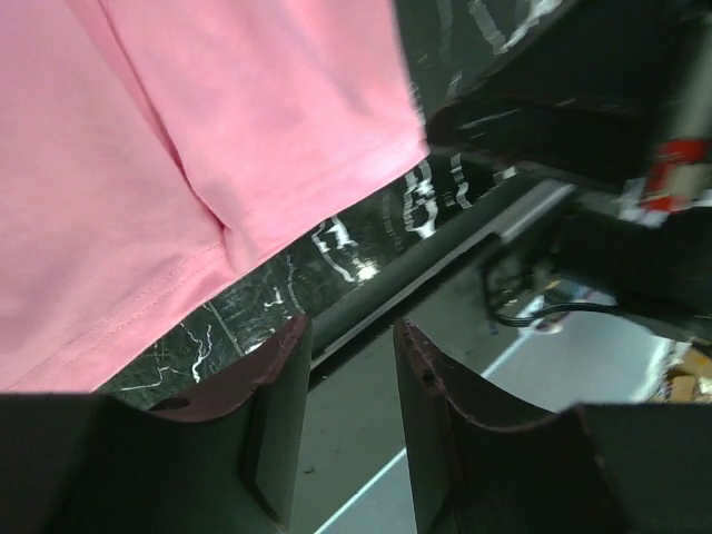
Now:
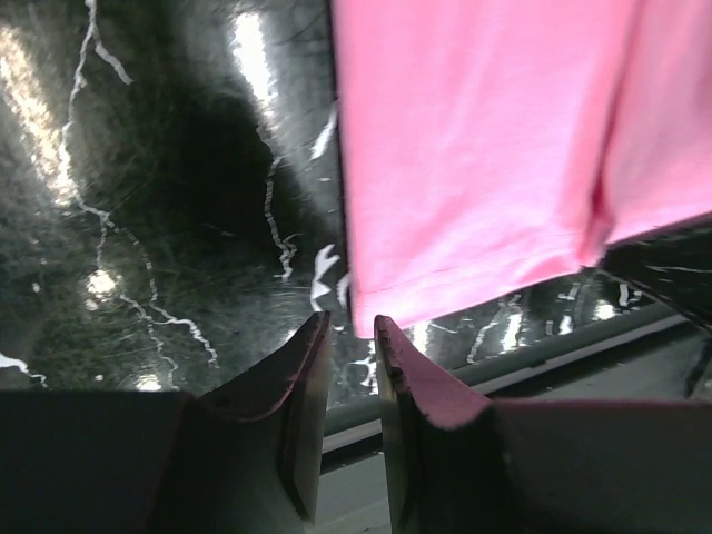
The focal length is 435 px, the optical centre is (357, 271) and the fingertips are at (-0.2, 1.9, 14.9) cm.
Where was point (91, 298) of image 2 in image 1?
out of view
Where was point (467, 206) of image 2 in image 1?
[60, 275]
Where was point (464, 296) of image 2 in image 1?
[124, 348]
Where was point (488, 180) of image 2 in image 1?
[68, 244]
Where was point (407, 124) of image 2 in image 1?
out of view
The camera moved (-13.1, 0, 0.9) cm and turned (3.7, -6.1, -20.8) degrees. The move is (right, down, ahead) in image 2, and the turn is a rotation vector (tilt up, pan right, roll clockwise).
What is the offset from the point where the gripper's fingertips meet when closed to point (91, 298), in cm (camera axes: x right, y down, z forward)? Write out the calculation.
Same point in image 1: out of view, so can't triangulate
Depth by eye ≈ 13.5 cm
Right of the camera ≈ -8.4 cm
Down from the camera ≈ 0.9 cm
Offset = (right, down, depth) - fingertips = (-8.4, 0.9, 13.5) - (-0.2, 1.9, 14.9) = (-8.2, -1.0, -1.4) cm
Would closing now pinch that exact spot? no
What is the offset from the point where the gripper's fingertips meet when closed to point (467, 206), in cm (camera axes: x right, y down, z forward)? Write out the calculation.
Same point in image 1: (60, 275)
Lens distortion: small
Corrected for the turn = (60, 275) rotated by (-3.7, 6.1, 20.8) degrees = (135, 211)
Parallax in x = 135 - 467 = -332 px
Pixels from centre = 135 - 357 = -222 px
Depth = (focal length * move right - pixels from centre * move ahead) / parallax = (435 * (-13.1) - (-222) * 0.9) / (-332) = (-5698.5 - (-199.8)) / (-332) = -5498.7 / (-332) = 16.6 cm
Right of the camera = (x - centre x) * depth / focal length = (467 - 357) * 16.6 / 435 = 4.2 cm
Down from the camera = (y - centre y) * depth / focal length = (206 - 271) * 16.6 / 435 = -2.5 cm
Offset = (right, down, depth) - fingertips = (4.2, -2.5, 16.6) - (-0.2, 1.9, 14.9) = (4.4, -4.4, 1.7) cm
Would closing now pinch that exact spot? no
